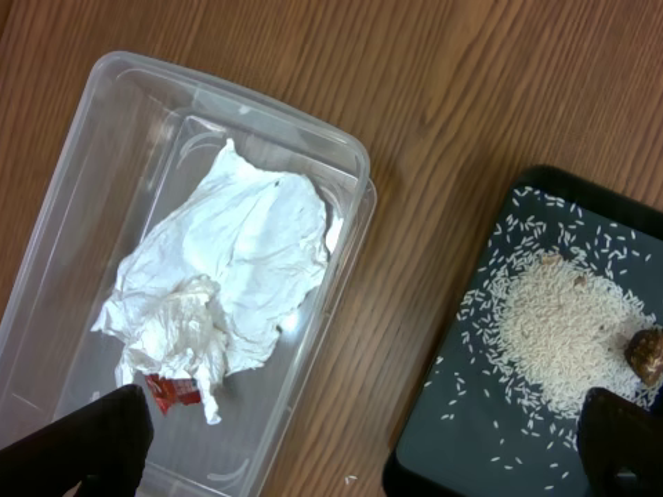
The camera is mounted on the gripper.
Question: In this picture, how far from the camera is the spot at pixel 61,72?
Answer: From the lens, the spot at pixel 61,72 is about 16.2in away.

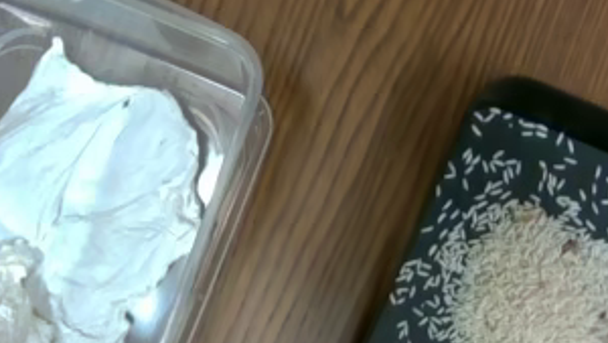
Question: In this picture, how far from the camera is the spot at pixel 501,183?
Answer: From the lens, the spot at pixel 501,183 is about 14.3in away.

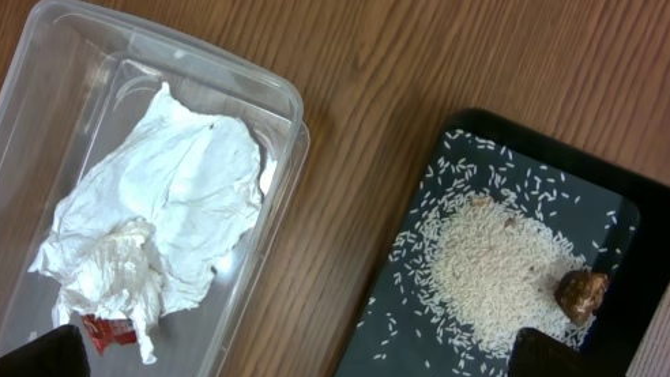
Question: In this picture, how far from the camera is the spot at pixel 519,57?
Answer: From the lens, the spot at pixel 519,57 is about 14.4in away.

